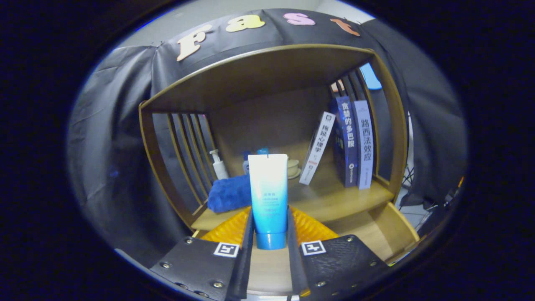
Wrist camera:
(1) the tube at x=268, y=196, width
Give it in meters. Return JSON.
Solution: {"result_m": 0.032}
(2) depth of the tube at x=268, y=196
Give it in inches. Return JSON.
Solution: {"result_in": 4.6}
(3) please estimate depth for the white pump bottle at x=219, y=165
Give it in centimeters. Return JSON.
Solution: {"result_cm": 49.2}
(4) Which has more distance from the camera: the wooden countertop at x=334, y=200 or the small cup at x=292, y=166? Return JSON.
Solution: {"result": "small cup"}
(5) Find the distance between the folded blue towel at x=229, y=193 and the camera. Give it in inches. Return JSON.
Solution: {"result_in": 13.9}
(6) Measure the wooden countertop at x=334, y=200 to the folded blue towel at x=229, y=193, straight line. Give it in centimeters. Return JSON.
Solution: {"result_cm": 27.7}
